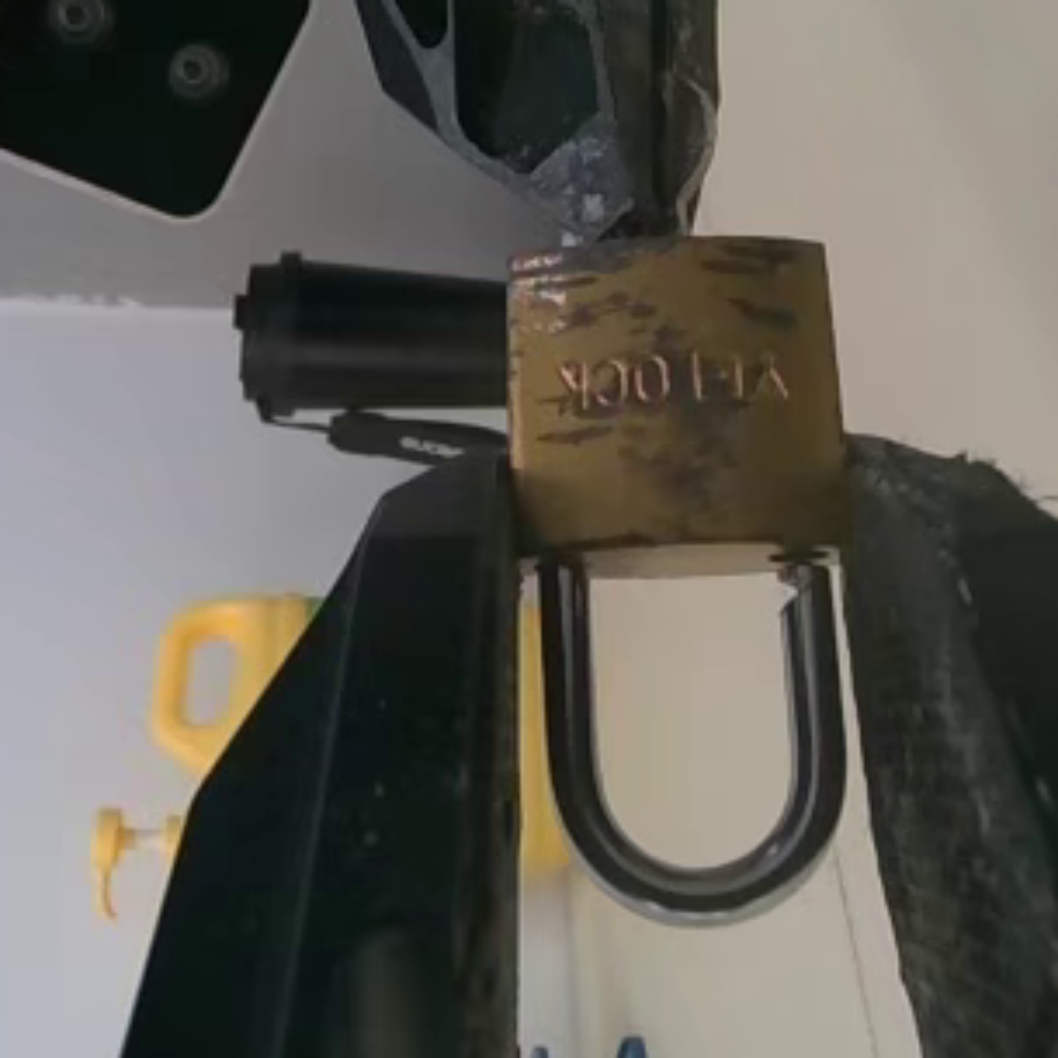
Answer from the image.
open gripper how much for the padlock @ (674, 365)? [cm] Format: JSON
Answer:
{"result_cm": 2.1}
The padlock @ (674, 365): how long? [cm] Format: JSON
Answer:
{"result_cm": 5.1}
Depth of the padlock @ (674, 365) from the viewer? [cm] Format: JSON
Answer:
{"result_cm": 9.6}
